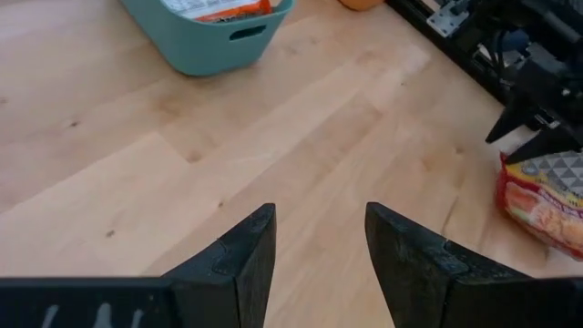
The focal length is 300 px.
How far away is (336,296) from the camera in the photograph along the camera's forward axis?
25.4 centimetres

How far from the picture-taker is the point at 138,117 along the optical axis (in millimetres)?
265

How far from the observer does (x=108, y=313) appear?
35mm

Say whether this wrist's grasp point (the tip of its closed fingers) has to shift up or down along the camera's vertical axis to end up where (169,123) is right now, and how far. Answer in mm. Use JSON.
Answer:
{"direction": "up", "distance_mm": 60}

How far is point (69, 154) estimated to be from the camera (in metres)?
0.228

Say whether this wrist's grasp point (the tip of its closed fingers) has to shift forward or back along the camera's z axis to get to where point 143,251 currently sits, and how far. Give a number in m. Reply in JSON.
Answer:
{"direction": "forward", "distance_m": 0.105}

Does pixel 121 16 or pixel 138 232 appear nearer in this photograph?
pixel 138 232

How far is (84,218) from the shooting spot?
21.1 centimetres

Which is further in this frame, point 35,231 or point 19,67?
point 19,67

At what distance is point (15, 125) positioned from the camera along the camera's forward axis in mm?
223

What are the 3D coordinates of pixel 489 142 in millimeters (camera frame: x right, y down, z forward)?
(302, -38, 452)

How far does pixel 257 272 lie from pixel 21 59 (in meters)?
0.307

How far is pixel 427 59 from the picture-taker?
1.739 ft

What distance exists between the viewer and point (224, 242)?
7.3 centimetres

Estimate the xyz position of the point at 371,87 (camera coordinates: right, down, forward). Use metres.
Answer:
(0.111, -0.113, 0.421)

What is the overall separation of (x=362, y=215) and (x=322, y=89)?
0.557 ft

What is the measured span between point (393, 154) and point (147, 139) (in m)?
0.277

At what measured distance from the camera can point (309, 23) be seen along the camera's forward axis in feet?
1.450

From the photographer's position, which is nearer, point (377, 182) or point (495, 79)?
point (377, 182)

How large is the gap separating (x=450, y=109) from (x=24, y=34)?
1.770 ft

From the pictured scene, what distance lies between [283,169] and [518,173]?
0.326 metres

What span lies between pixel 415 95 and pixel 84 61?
16.83 inches

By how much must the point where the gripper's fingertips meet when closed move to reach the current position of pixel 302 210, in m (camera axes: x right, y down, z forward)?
(-0.001, 0.022, 0.173)

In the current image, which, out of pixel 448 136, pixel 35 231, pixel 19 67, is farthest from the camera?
pixel 448 136

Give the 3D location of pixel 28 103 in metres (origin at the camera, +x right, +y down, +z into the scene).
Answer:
(-0.213, -0.051, 0.234)

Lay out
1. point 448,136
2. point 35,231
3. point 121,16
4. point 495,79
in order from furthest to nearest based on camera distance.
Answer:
point 495,79
point 448,136
point 121,16
point 35,231

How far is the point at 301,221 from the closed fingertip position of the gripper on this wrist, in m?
0.169
